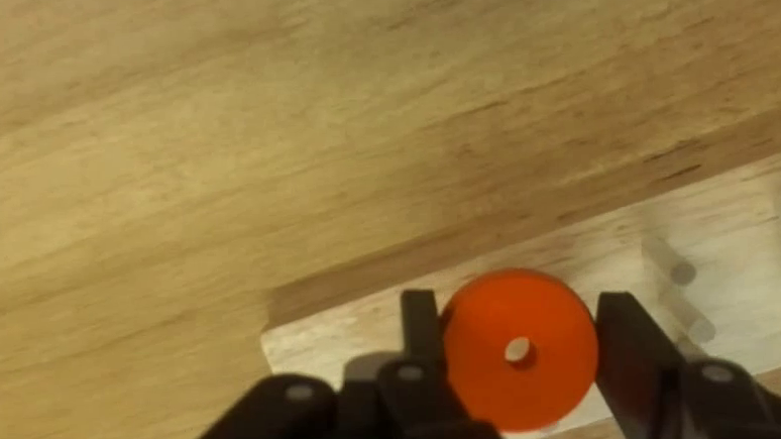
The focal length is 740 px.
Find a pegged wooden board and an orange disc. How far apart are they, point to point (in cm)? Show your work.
Pegged wooden board: at (767, 259), depth ≈ 18.8 cm
Orange disc: at (521, 340), depth ≈ 16.7 cm
Offset in the image plane ≈ 6.9 cm
Depth offset = 18.8 − 16.7 = 2.1 cm
Straight-line distance = √(offset in the image plane² + depth offset²) = √(6.9² + 2.1²) = 7.2 cm
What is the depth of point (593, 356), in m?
0.163
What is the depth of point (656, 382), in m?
0.132
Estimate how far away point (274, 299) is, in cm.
21.6
